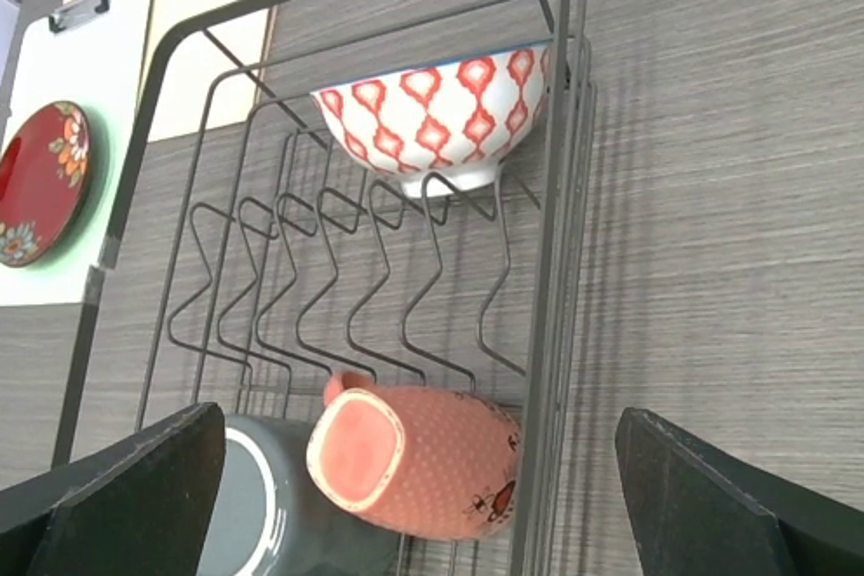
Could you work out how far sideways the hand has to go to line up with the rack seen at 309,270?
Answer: Something like 7.6 cm to the left.
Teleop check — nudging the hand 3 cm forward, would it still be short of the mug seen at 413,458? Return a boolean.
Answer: True
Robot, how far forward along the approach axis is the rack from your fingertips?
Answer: Something like 23.8 cm.
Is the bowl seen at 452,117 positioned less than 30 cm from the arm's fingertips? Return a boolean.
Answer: True
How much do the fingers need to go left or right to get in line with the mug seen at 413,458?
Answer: Estimate: 0.3 cm to the left.
